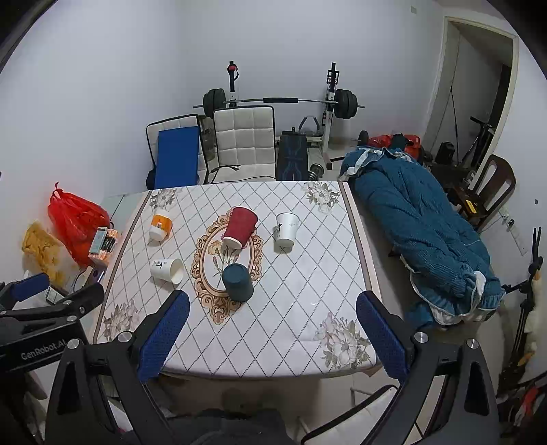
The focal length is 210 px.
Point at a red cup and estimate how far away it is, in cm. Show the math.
Pixel: (242, 223)
Edges: (233, 248), (247, 208)
Size in the image = √((247 - 233)² + (248 - 208)²) = 42 px
Real size ≈ 12.4 cm
Distance = focal length · real size / size in the image = 210 · 12.4 / 42 = 62.0 cm
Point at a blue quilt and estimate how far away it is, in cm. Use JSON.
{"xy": [447, 258], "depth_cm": 85.0}
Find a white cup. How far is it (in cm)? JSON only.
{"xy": [164, 269], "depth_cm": 51.7}
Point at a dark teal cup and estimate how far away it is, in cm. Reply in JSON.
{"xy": [236, 278], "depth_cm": 45.9}
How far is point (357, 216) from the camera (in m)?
0.70
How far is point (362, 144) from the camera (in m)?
2.25
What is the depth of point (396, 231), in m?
1.15
